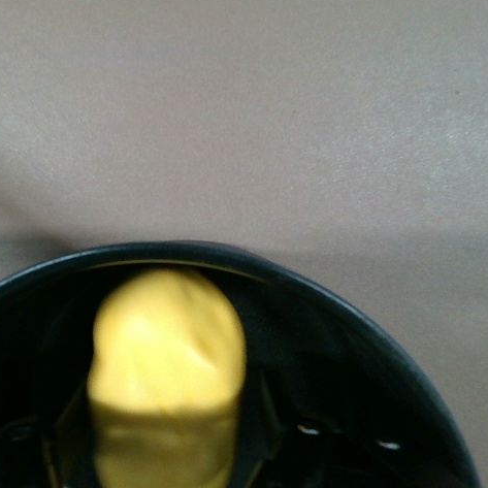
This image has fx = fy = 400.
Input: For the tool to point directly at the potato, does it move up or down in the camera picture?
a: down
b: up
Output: b: up
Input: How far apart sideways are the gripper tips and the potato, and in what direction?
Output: left 1 millimeter
